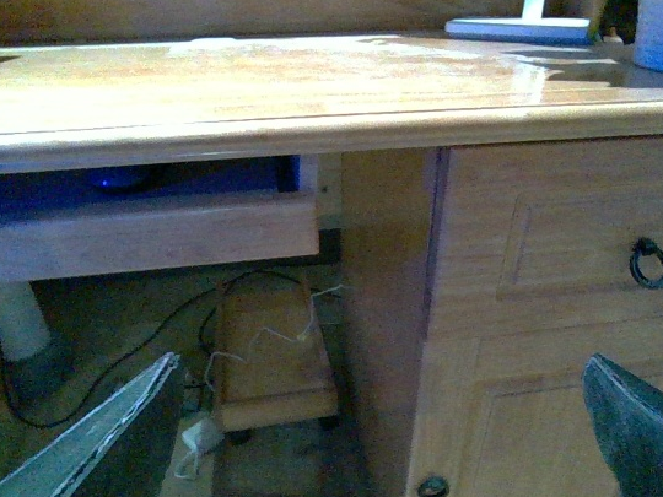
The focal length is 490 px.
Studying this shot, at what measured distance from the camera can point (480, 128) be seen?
0.339 metres

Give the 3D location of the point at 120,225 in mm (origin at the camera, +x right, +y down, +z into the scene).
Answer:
(-145, -16, 338)

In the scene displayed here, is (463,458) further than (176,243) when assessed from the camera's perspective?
Yes

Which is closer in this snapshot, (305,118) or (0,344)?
(305,118)

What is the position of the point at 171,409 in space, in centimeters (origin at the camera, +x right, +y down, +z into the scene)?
(-3.1, 3.1, 9.3)

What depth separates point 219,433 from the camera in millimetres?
1011

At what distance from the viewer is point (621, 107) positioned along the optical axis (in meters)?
0.348

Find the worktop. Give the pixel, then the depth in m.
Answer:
[253, 98], 0.380 m

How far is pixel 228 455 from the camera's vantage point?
972 mm

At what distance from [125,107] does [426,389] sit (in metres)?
0.378

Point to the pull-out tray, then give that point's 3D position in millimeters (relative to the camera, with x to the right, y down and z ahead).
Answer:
(131, 238), at (-140, -7, 345)

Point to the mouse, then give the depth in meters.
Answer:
(119, 181), 0.347 meters

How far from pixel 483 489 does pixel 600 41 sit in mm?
609

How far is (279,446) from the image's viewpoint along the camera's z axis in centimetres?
98.8

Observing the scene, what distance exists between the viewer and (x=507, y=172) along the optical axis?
0.368 metres

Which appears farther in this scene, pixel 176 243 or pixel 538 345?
pixel 538 345

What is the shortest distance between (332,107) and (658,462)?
1.013 feet

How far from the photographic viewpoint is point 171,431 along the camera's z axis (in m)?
0.093

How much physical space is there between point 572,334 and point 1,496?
0.503 meters

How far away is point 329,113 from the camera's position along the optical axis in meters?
0.336
